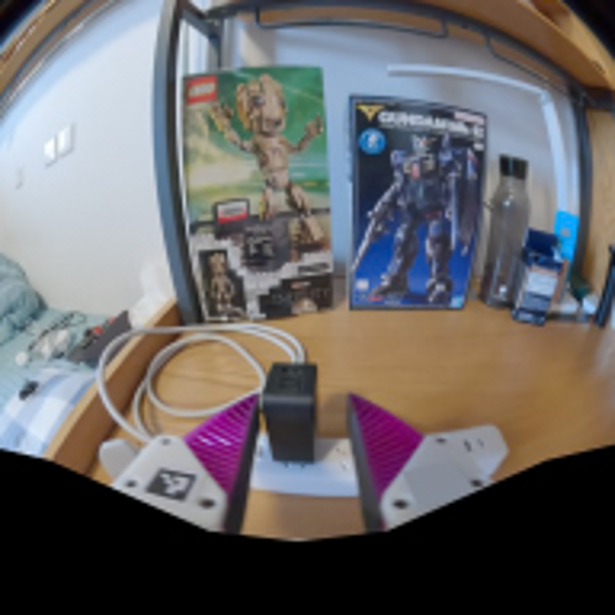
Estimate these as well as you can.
Question: Where along the depth axis is the spot at (382, 193), counting from the camera? (Unit: metres)
Answer: 0.322 meters.

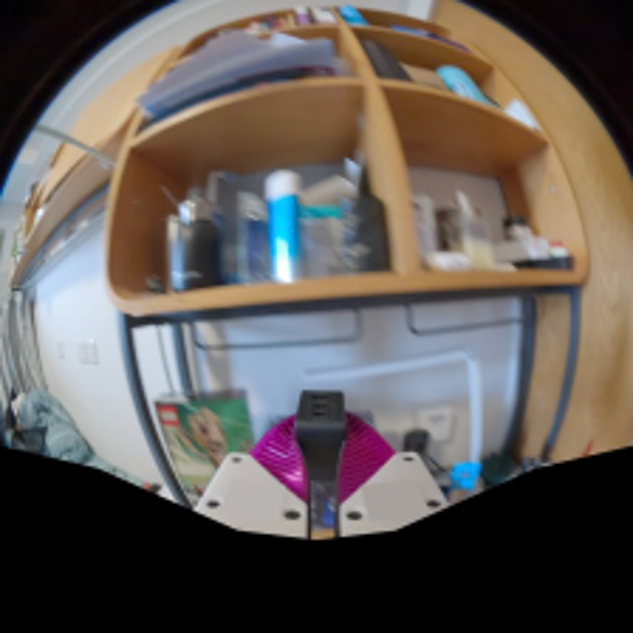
Question: Where along the depth axis is the spot at (453, 139), counting from the camera? (Unit: metres)
Answer: 0.341 meters.

